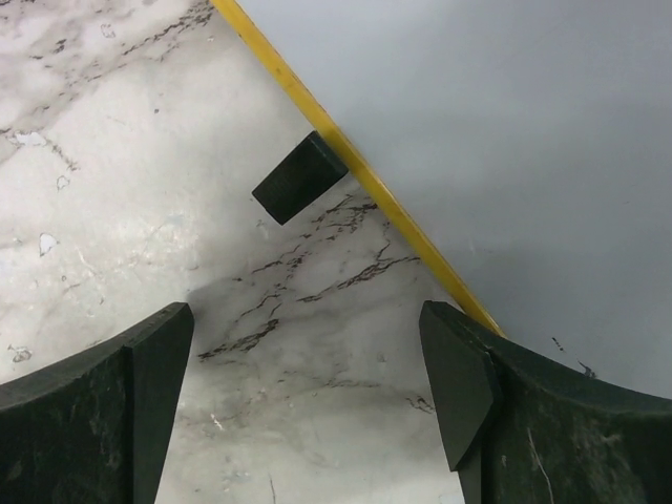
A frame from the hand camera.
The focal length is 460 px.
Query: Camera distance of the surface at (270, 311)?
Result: The camera is 0.154m from the surface at (270, 311).
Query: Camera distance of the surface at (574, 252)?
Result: The camera is 0.155m from the surface at (574, 252).
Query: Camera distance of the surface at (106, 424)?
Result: The camera is 0.089m from the surface at (106, 424).
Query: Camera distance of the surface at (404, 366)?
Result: The camera is 0.158m from the surface at (404, 366).
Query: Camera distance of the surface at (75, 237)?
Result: The camera is 0.149m from the surface at (75, 237).
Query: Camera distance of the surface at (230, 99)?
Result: The camera is 0.144m from the surface at (230, 99).
